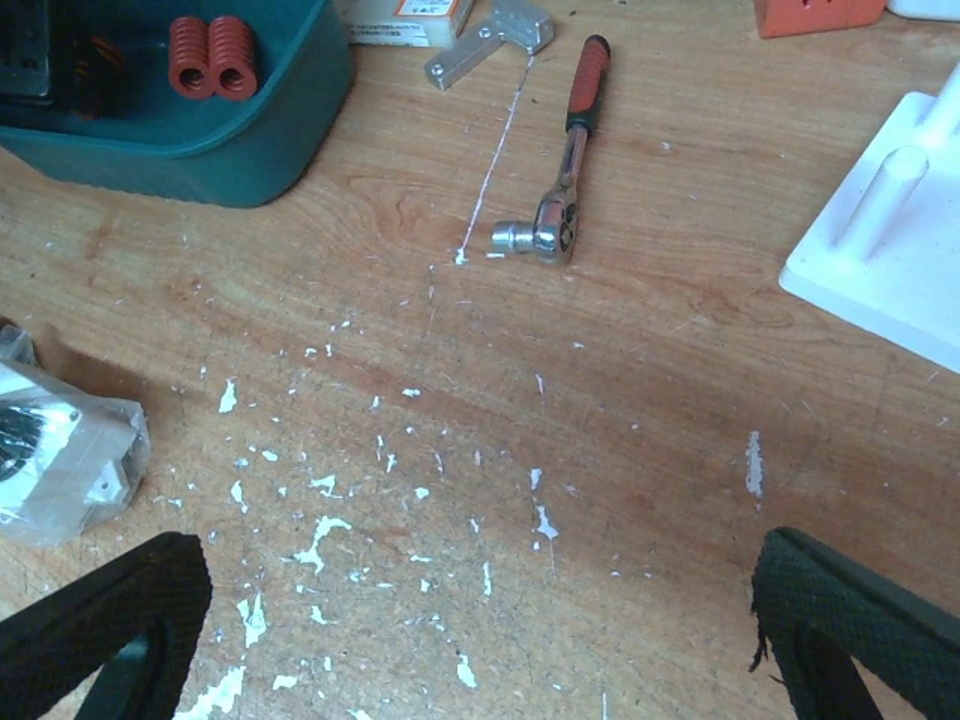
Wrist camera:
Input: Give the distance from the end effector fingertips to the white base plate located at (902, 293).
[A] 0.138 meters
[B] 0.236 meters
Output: [B] 0.236 meters
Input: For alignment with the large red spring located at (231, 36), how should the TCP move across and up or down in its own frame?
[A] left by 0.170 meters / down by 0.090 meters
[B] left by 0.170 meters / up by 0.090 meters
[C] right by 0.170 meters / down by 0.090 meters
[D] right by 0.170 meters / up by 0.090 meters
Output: [B] left by 0.170 meters / up by 0.090 meters
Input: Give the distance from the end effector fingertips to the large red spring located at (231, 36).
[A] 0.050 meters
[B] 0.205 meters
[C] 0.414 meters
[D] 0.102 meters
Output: [C] 0.414 meters
